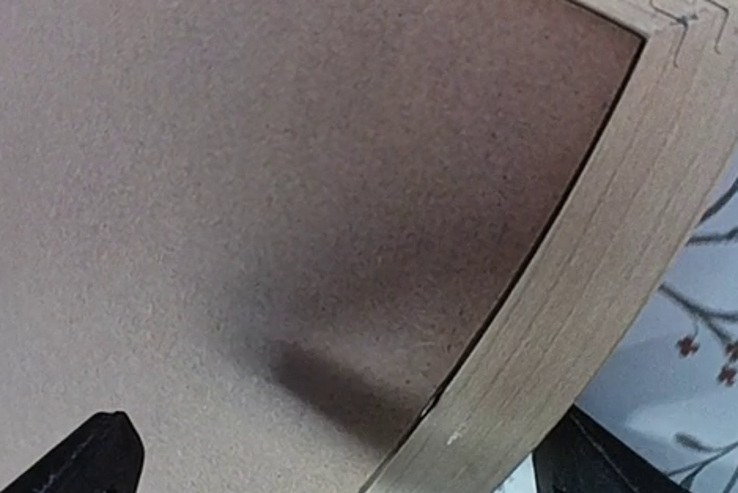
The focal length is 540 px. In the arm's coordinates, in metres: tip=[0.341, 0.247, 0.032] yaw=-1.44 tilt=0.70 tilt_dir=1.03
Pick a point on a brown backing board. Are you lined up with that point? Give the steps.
Brown backing board: pixel (247, 144)
Going straight down, the gripper lands at: (359, 422)
Error right in the picture ~ -0.027 m
Error up in the picture ~ 0.058 m
Picture right, in the arm's axes = (cos(yaw), sin(yaw)) = (cos(-1.44), sin(-1.44)) = (0.130, -0.991)
Picture up, in the arm's axes = (-sin(yaw), cos(yaw)) = (0.991, 0.130)
Move = error right * picture right + error up * picture up = -0.027 * (0.130, -0.991) + 0.058 * (0.991, 0.130) = (0.054, 0.034) m
Target = tip + move = (0.341, 0.247) + (0.054, 0.034) = (0.395, 0.281) m
Length of the move = sqrt(0.054**2 + 0.034**2) = 0.064 m
Lined up (within 0.02 m)? 0.064 >= 0.02, so no
